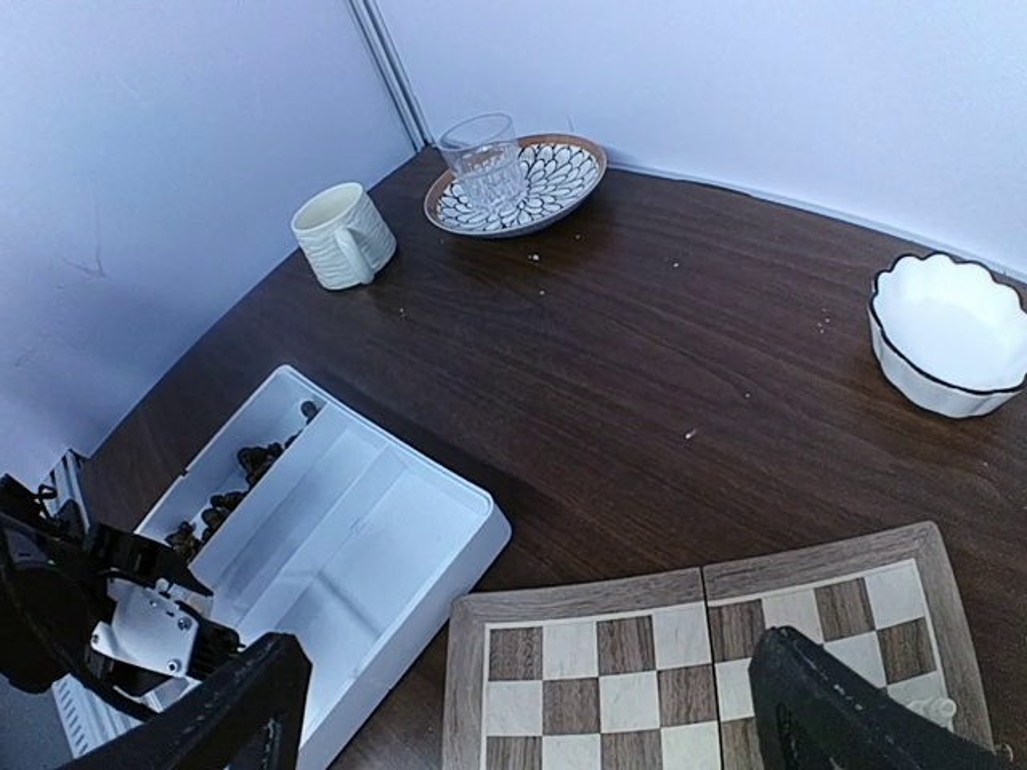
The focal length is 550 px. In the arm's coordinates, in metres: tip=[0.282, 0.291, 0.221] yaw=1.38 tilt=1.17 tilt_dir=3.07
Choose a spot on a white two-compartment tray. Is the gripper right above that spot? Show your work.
White two-compartment tray: pixel (347, 552)
Spot straight below the gripper: (632, 739)
Gap right in the image ≈ -0.190 m
Gap up in the image ≈ 0.134 m
Image right, in the arm's axes = (cos(yaw), sin(yaw)) = (cos(1.38), sin(1.38)) = (0.190, 0.982)
Image up, in the arm's axes = (-sin(yaw), cos(yaw)) = (-0.982, 0.190)
Move = gap right · image right + gap up · image up = -0.190 · (0.190, 0.982) + 0.134 · (-0.982, 0.190) = (-0.168, -0.161) m
New position = tip + move = (0.282, 0.291) + (-0.168, -0.161) = (0.114, 0.130) m
Length of the move = √((-0.168)² + (-0.161)²) = 0.233 m
Lined up (within 0.02 m)? 0.233 ≥ 0.02, so no
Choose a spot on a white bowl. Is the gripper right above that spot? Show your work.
White bowl: pixel (947, 324)
Spot straight below the gripper: (632, 739)
Gap right in the image ≈ 0.282 m
Gap up in the image ≈ 0.232 m
Image right, in the arm's axes = (cos(yaw), sin(yaw)) = (cos(1.38), sin(1.38)) = (0.190, 0.982)
Image up, in the arm's axes = (-sin(yaw), cos(yaw)) = (-0.982, 0.190)
Move = gap right · image right + gap up · image up = 0.282 · (0.190, 0.982) + 0.232 · (-0.982, 0.190) = (-0.174, 0.321) m
New position = tip + move = (0.282, 0.291) + (-0.174, 0.321) = (0.108, 0.612) m
Length of the move = √((-0.174)² + 0.321²) = 0.365 m
Lined up (within 0.02 m)? 0.365 ≥ 0.02, so no
